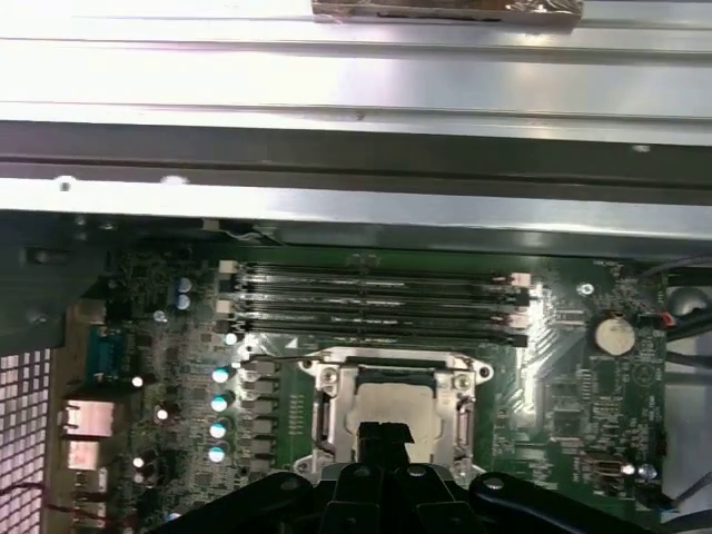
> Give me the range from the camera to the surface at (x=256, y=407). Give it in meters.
0.234 m.
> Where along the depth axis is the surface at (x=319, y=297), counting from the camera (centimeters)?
It's roughly 24.0 cm from the lens.
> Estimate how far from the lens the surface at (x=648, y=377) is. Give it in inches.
That's 9.2 in.
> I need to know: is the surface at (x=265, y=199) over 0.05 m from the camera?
Yes.
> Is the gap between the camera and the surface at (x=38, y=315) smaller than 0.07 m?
No.
